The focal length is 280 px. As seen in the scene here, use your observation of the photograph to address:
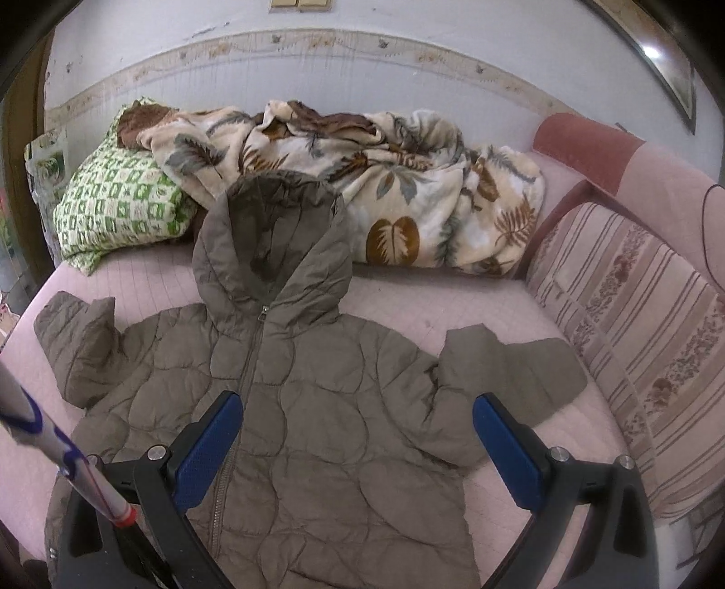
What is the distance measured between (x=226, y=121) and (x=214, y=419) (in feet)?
2.35

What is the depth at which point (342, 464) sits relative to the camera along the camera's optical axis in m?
0.28

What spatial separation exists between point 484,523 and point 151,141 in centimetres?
88.6

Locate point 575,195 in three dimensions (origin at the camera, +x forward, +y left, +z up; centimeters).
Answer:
(51.4, -57.0, 30.8)

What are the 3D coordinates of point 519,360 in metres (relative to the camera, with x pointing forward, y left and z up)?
(0.414, -0.275, -0.082)

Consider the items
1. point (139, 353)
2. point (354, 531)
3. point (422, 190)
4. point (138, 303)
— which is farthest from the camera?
point (422, 190)

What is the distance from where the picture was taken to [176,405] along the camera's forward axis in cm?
28.6

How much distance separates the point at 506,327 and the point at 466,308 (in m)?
0.10

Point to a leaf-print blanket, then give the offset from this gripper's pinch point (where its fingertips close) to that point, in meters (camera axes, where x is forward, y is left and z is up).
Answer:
(385, 181), offset (0.419, -0.058, 0.316)

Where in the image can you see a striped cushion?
(635,326)

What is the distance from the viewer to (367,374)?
1.235 feet

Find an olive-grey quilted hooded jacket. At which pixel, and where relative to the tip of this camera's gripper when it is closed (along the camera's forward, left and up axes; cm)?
[317, 399], offset (21.0, 5.2, -7.3)

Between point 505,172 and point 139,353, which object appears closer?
point 139,353

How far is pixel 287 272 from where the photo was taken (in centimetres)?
48.3

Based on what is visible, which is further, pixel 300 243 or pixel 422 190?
pixel 422 190

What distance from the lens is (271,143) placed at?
0.52 metres

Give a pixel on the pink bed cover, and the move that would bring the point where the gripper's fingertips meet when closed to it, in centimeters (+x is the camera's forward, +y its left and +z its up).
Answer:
(453,313), offset (40.8, -19.1, 3.5)

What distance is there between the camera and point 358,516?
0.23 m

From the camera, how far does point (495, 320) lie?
1.774 ft

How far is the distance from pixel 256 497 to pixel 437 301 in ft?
1.56

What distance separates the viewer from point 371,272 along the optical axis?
1.986 ft
